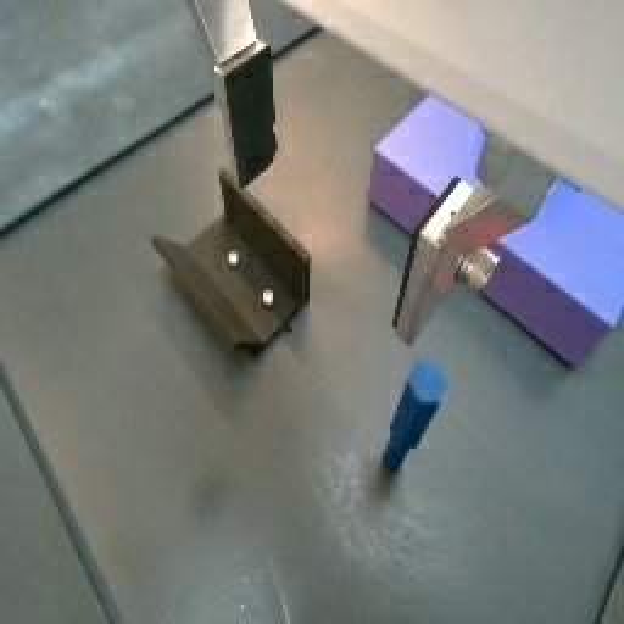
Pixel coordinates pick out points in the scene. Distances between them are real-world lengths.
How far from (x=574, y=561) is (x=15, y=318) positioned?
484 millimetres

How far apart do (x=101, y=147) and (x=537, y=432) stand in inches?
19.56

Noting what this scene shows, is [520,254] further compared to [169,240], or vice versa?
[169,240]

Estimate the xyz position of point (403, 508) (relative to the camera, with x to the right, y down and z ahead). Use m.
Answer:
(0.073, 0.109, 0.281)

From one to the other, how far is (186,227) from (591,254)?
1.237 ft

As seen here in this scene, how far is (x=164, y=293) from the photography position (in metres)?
0.36

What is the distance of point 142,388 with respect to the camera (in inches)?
12.64

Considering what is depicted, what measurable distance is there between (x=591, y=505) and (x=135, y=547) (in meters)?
0.34

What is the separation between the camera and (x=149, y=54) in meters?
0.46

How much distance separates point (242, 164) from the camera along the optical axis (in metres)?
0.17

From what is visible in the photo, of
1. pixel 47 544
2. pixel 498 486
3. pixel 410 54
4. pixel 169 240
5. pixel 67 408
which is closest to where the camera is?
pixel 410 54

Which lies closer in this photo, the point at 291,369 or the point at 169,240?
the point at 291,369

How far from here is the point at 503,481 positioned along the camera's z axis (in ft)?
0.95

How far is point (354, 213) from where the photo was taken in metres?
0.41

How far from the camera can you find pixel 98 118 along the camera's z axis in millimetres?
437

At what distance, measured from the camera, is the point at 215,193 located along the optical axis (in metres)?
0.42

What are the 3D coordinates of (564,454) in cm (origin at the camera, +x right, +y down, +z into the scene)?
(20.6, 8.5, 29.9)

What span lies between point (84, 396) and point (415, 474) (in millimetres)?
275

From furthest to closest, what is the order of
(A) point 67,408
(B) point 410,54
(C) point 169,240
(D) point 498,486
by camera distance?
(C) point 169,240, (A) point 67,408, (D) point 498,486, (B) point 410,54

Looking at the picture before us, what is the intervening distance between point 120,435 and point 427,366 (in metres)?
0.24

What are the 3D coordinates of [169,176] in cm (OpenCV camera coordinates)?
(-15.6, -11.7, 43.7)

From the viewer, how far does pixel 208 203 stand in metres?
0.42

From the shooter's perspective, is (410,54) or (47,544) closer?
(410,54)
